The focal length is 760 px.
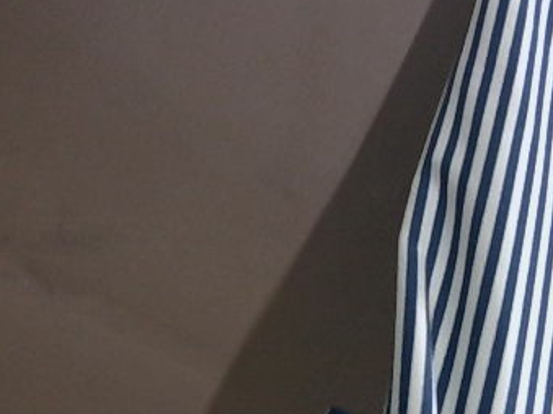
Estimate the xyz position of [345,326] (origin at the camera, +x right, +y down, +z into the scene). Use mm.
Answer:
(23, 40, 251)

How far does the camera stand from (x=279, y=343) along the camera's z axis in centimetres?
25.0

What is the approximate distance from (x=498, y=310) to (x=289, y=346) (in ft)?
0.226

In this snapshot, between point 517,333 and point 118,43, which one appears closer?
point 517,333

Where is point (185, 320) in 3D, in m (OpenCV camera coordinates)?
(-0.030, 0.037, 0.250)

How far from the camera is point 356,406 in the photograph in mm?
250

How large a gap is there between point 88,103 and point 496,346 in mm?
151

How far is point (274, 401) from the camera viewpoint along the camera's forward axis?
249 millimetres

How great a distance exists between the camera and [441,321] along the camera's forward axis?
0.230 meters

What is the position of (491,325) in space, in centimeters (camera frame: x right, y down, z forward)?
(6.7, 3.7, 23.0)

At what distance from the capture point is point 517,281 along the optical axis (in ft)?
0.773

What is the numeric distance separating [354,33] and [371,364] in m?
0.112

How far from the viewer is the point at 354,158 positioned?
0.837 feet

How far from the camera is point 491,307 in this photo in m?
0.231

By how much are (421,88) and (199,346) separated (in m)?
0.114

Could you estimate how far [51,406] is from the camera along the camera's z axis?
0.811 feet

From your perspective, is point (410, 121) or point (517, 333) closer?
point (517, 333)

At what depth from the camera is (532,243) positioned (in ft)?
0.790

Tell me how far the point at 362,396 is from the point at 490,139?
0.095 m

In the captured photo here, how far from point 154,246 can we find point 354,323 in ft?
0.232
